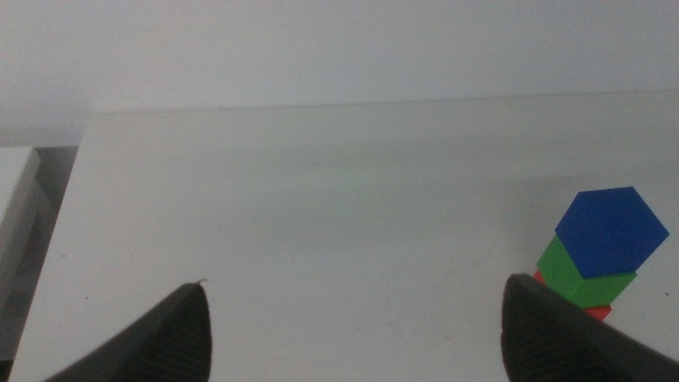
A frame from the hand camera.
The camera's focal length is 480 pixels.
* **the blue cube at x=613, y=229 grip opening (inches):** 2.7
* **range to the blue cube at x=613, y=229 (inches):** 14.1
